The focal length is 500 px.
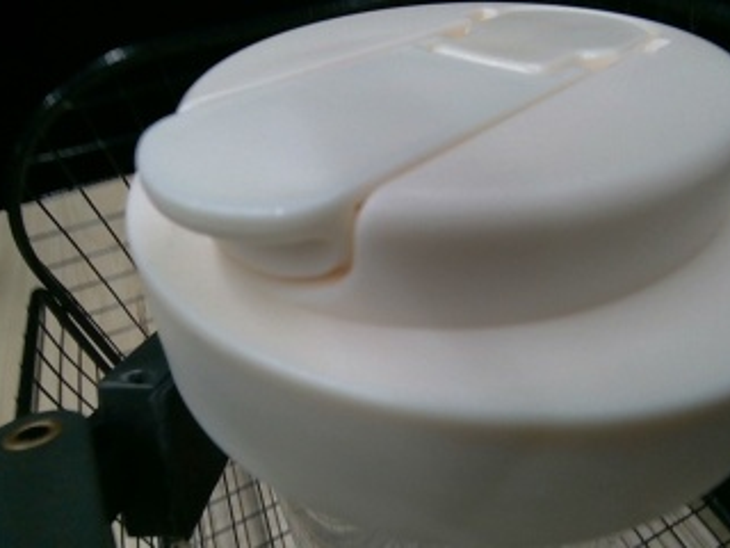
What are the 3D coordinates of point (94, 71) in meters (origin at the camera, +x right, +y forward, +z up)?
(-0.074, 0.141, 0.056)

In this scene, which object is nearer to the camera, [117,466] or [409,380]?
[409,380]

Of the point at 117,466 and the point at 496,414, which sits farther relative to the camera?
the point at 117,466

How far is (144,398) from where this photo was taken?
67 millimetres

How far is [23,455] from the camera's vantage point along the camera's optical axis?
0.06 m

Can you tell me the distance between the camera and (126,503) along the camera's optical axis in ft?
0.24

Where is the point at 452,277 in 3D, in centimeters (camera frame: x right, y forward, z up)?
(0.9, 5.3, 0.0)

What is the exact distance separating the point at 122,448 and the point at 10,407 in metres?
0.25

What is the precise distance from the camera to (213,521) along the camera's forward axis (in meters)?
0.21

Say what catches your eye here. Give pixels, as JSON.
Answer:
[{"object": "lid", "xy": [464, 195]}]

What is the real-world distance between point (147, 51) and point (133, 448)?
0.12m

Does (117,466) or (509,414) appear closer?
(509,414)

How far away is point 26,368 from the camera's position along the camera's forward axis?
0.14m

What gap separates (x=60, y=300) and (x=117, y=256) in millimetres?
175

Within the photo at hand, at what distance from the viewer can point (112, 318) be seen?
0.992 feet

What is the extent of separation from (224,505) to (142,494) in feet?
0.52

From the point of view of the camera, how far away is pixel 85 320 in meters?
0.19

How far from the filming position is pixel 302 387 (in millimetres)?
51
